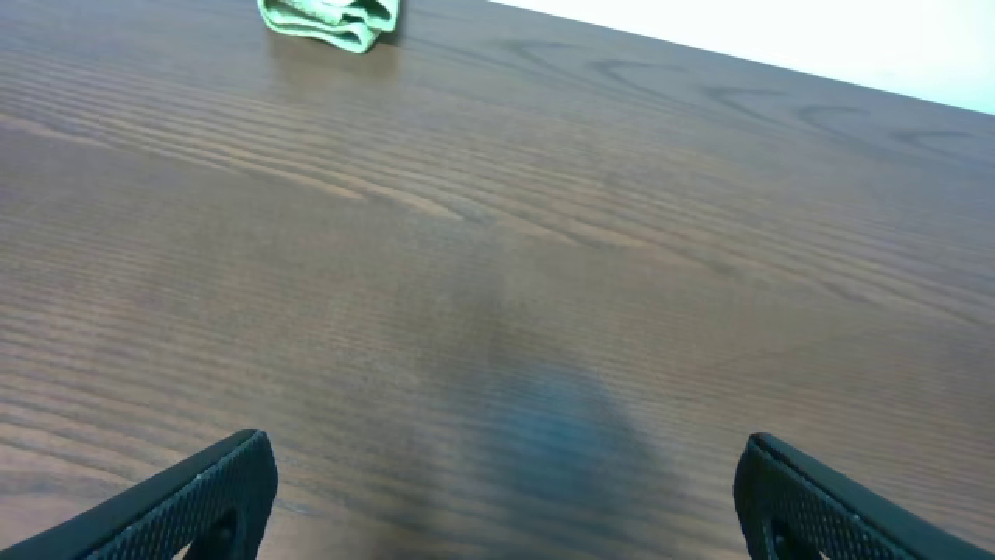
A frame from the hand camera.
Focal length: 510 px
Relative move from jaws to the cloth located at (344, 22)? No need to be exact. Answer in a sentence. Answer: From the current fingertip position, the cloth is reached by moving 13 centimetres left, 8 centimetres up and 39 centimetres forward.
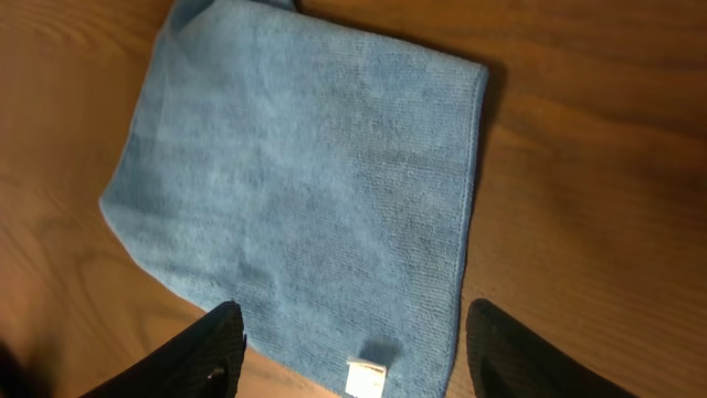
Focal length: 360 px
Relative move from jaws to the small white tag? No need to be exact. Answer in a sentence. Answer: From the current fingertip position, the small white tag is reached by moving 1 centimetre right, 11 centimetres down and 8 centimetres forward.
